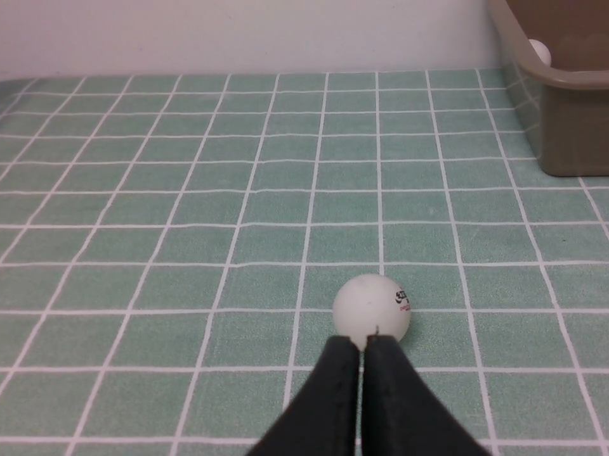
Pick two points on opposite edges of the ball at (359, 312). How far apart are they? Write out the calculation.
Physical span ~ 3.8 cm
Opposite edges: (333, 320), (408, 299)
Apparent span = sqrt((408 - 333)**2 + (320 - 299)**2) = 78 px
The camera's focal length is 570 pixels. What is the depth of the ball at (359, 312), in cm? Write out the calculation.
Depth = focal length * physical span / apparent span = 570 * 3.8 / 78 = 27.8 cm
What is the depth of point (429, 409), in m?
0.086
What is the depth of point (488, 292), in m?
0.314
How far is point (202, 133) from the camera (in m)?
0.457
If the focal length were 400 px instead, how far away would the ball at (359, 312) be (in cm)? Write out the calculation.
Depth = focal length * physical span / apparent span = 400 * 3.8 / 78 = 19.5 cm
